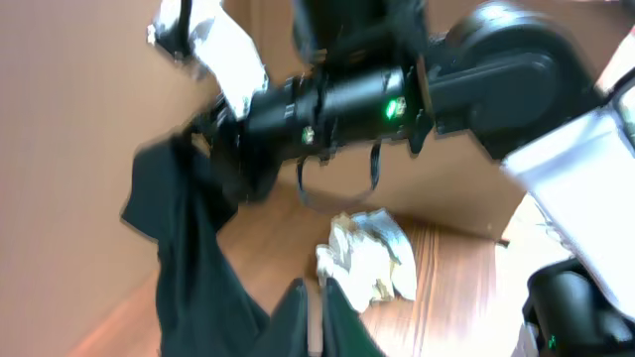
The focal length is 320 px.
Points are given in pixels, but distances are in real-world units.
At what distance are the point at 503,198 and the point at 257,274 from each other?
0.667 metres

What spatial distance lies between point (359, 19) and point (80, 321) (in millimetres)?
784

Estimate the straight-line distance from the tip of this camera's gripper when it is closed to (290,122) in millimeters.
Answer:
129

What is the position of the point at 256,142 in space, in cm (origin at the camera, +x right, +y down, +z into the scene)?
(-4.1, -2.5, 21.6)

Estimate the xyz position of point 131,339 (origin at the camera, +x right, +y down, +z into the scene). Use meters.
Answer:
(-0.389, 0.335, 0.663)

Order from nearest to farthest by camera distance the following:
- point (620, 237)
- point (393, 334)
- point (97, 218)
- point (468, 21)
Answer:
point (468, 21) < point (620, 237) < point (97, 218) < point (393, 334)

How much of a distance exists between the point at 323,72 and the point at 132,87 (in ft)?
1.825

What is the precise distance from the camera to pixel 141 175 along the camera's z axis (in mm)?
265

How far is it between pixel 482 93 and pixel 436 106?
2.3 centimetres

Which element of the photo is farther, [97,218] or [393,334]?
[393,334]

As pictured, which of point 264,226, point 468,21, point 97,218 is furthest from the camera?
point 264,226

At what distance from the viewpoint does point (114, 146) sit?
0.610m

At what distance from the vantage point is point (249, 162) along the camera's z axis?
0.696 feet

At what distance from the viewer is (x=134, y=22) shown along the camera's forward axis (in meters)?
0.576

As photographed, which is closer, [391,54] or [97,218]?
[391,54]

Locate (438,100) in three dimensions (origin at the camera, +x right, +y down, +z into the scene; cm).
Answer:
(6.2, -4.0, 16.5)

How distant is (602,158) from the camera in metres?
0.181

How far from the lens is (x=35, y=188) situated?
50.1 cm

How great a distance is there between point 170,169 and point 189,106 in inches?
22.34

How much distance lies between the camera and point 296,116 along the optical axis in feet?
0.659

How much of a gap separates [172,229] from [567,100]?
27.7 cm

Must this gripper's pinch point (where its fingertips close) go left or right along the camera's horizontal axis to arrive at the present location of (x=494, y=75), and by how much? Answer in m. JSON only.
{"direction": "right", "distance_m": 0.087}

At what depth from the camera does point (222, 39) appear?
0.210 m

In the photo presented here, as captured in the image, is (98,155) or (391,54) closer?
(391,54)

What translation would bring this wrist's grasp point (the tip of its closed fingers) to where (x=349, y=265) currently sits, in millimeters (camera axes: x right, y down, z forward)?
(76, 173, 678)

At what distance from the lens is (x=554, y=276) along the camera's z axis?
0.291 metres

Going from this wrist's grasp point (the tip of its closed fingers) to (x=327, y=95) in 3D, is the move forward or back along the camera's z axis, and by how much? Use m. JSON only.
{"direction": "forward", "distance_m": 0.098}
